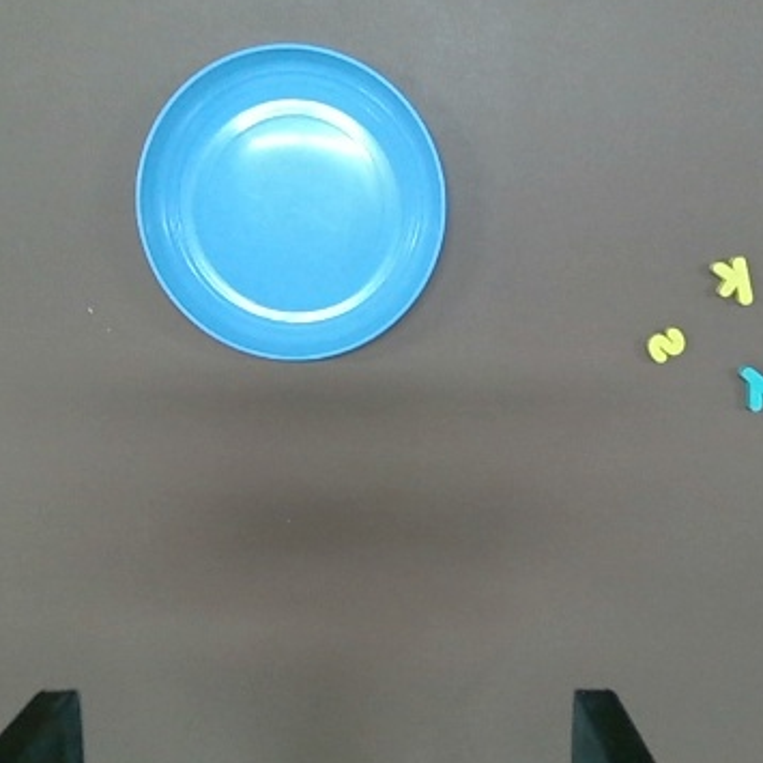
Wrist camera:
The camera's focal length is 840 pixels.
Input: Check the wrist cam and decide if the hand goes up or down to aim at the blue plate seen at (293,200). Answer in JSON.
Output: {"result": "up"}
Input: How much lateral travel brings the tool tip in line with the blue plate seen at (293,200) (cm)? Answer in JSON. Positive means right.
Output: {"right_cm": -4.9}
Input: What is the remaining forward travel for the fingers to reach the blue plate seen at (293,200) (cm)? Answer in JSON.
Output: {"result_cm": 40.0}
